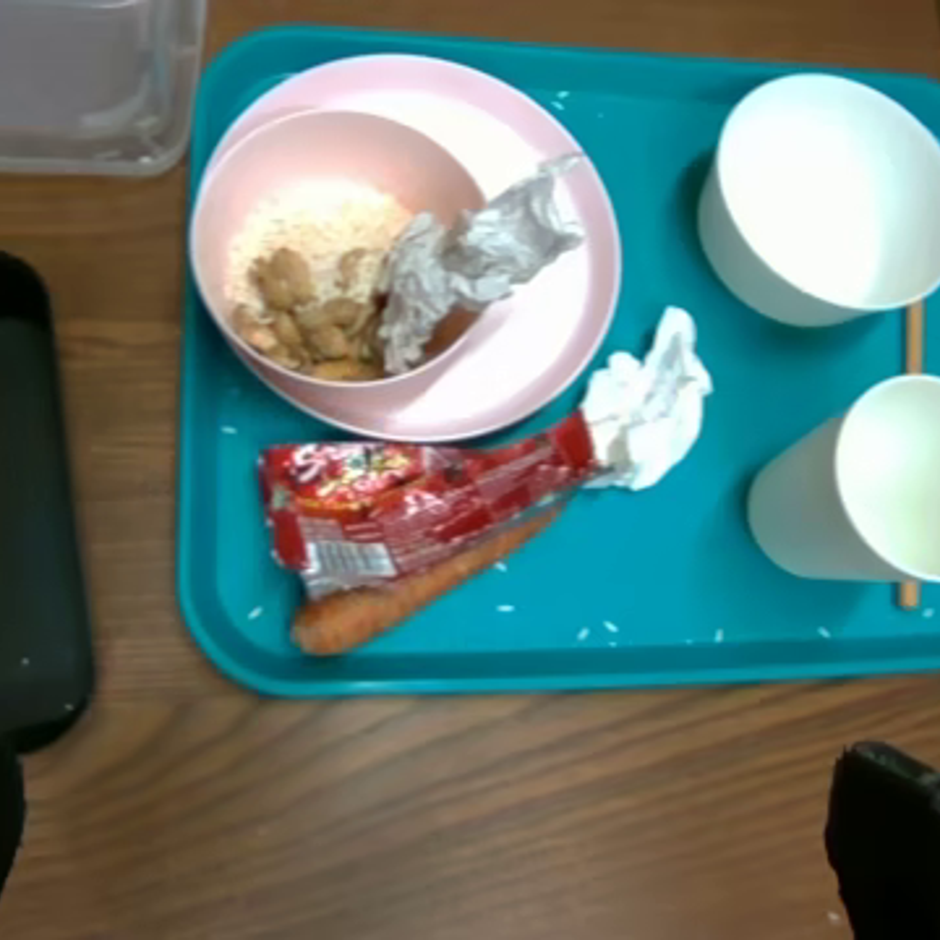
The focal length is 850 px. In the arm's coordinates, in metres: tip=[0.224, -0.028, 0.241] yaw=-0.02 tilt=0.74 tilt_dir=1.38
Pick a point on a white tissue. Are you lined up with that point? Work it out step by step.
White tissue: pixel (643, 406)
Spot straight below the gripper: (323, 724)
Error right in the image ≈ 0.130 m
Error up in the image ≈ 0.134 m
Image right, in the arm's axes = (cos(yaw), sin(yaw)) = (cos(-0.02), sin(-0.02)) = (1.000, -0.020)
Image up, in the arm's axes = (-sin(yaw), cos(yaw)) = (0.020, 1.000)
Move = error right × image right + error up × image up = 0.130 × (1.000, -0.020) + 0.134 × (0.020, 1.000) = (0.133, 0.131) m
Goal = tip + move = (0.224, -0.028) + (0.133, 0.131) = (0.357, 0.103) m
Length of the move = √(0.133² + 0.131²) = 0.187 m
Lined up (within 0.02 m)? 0.187 ≥ 0.02, so no
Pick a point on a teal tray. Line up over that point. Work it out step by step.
Teal tray: pixel (643, 599)
Spot straight below the gripper: (323, 724)
Error right in the image ≈ 0.134 m
Error up in the image ≈ 0.053 m
Image right, in the arm's axes = (cos(yaw), sin(yaw)) = (cos(-0.02), sin(-0.02)) = (1.000, -0.020)
Image up, in the arm's axes = (-sin(yaw), cos(yaw)) = (0.020, 1.000)
Move = error right × image right + error up × image up = 0.134 × (1.000, -0.020) + 0.053 × (0.020, 1.000) = (0.135, 0.050) m
Goal = tip + move = (0.224, -0.028) + (0.135, 0.050) = (0.359, 0.022) m
Length of the move = √(0.135² + 0.050²) = 0.144 m
Lined up to begin with (within 0.02 m)? 0.144 ≥ 0.02, so no
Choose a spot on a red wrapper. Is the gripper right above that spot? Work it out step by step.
Red wrapper: pixel (382, 507)
Spot straight below the gripper: (323, 724)
Error right in the image ≈ 0.018 m
Error up in the image ≈ 0.083 m
Image right, in the arm's axes = (cos(yaw), sin(yaw)) = (cos(-0.02), sin(-0.02)) = (1.000, -0.020)
Image up, in the arm's axes = (-sin(yaw), cos(yaw)) = (0.020, 1.000)
Move = error right × image right + error up × image up = 0.018 × (1.000, -0.020) + 0.083 × (0.020, 1.000) = (0.020, 0.083) m
Goal = tip + move = (0.224, -0.028) + (0.020, 0.083) = (0.244, 0.055) m
Length of the move = √(0.020² + 0.083²) = 0.085 m
Lined up (within 0.02 m)? 0.085 ≥ 0.02, so no
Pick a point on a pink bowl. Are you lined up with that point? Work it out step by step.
Pink bowl: pixel (317, 144)
Spot straight below the gripper: (323, 724)
Error right in the image ≈ -0.016 m
Error up in the image ≈ 0.232 m
Image right, in the arm's axes = (cos(yaw), sin(yaw)) = (cos(-0.02), sin(-0.02)) = (1.000, -0.020)
Image up, in the arm's axes = (-sin(yaw), cos(yaw)) = (0.020, 1.000)
Move = error right × image right + error up × image up = -0.016 × (1.000, -0.020) + 0.232 × (0.020, 1.000) = (-0.011, 0.232) m
Goal = tip + move = (0.224, -0.028) + (-0.011, 0.232) = (0.213, 0.204) m
Length of the move = √((-0.011)² + 0.232²) = 0.232 m
Lined up (within 0.02 m)? 0.232 ≥ 0.02, so no
